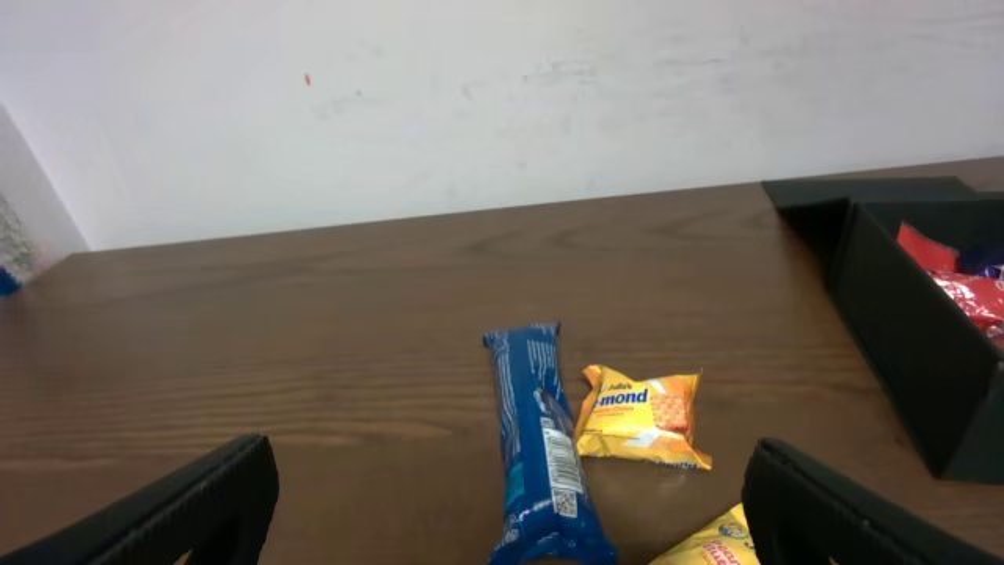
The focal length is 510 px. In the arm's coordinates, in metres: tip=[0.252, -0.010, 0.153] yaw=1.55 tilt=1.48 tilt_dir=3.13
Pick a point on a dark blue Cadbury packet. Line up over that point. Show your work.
Dark blue Cadbury packet: at (552, 524)
Going straight down, the gripper lands: below the image
Error right in the image ~ 0.010 m
Error up in the image ~ 0.071 m
Image right, in the arm's axes = (cos(yaw), sin(yaw)) = (cos(1.55), sin(1.55)) = (0.021, 1.000)
Image up, in the arm's axes = (-sin(yaw), cos(yaw)) = (-1.000, 0.021)
Move = error right * image right + error up * image up = 0.010 * (0.021, 1.000) + 0.071 * (-1.000, 0.021) = (-0.071, 0.011) m
Target = tip + move = (0.252, -0.010) + (-0.071, 0.011) = (0.181, 0.001) m
Length of the move = sqrt((-0.071)**2 + 0.011**2) = 0.072 m
Lined up before moving (within 0.02 m)? 0.072 >= 0.02, so no
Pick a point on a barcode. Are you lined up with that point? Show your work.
Barcode: at (562, 468)
Going straight down, the gripper lands: below the image
Error right in the image ~ 0.016 m
Error up in the image ~ 0.096 m
Image right, in the arm's axes = (cos(yaw), sin(yaw)) = (cos(1.55), sin(1.55)) = (0.021, 1.000)
Image up, in the arm's axes = (-sin(yaw), cos(yaw)) = (-1.000, 0.021)
Move = error right * image right + error up * image up = 0.016 * (0.021, 1.000) + 0.096 * (-1.000, 0.021) = (-0.096, 0.018) m
Target = tip + move = (0.252, -0.010) + (-0.096, 0.018) = (0.156, 0.008) m
Length of the move = sqrt((-0.096)**2 + 0.018**2) = 0.098 m
Lined up (within 0.02 m)? 0.098 >= 0.02, so no
